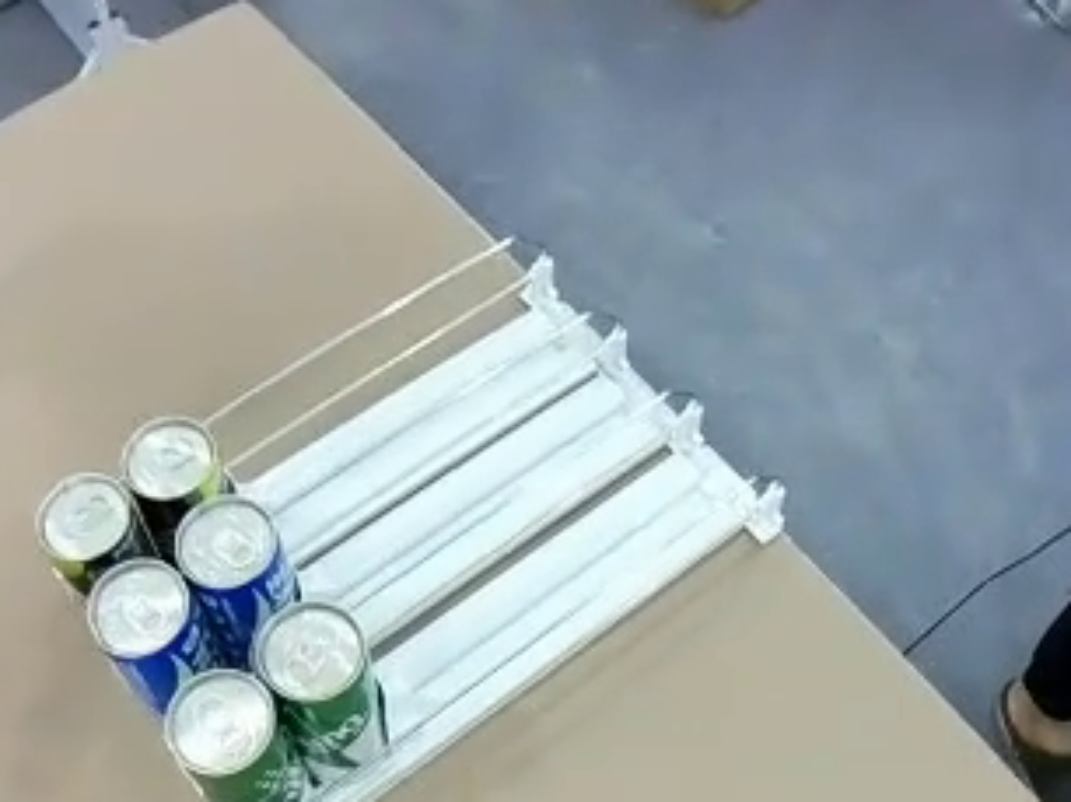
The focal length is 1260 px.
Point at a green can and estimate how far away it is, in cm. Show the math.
Pixel: (316, 663)
Opposite edges: (280, 709), (368, 665)
Size in pixels = sqrt((368 - 280)**2 + (709 - 665)**2) = 98 px
True size ~ 4.7 cm
Distance = focal length * true size / size in pixels = 1260 * 4.7 / 98 = 60.4 cm
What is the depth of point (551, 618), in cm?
74.4
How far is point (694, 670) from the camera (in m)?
0.738
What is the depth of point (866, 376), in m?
1.961
